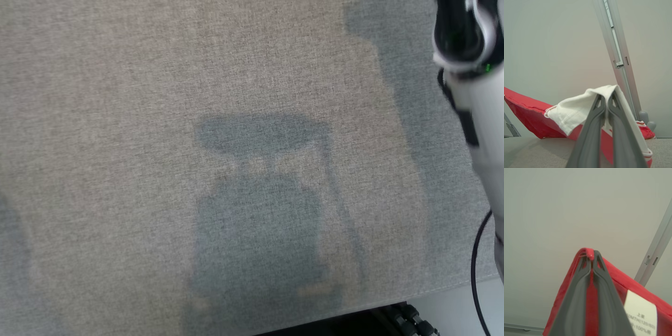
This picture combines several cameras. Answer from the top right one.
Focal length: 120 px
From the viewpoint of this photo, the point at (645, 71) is 38.8 cm away.
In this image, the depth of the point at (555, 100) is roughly 64.2 cm.
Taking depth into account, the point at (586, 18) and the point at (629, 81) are 28.5 cm apart.
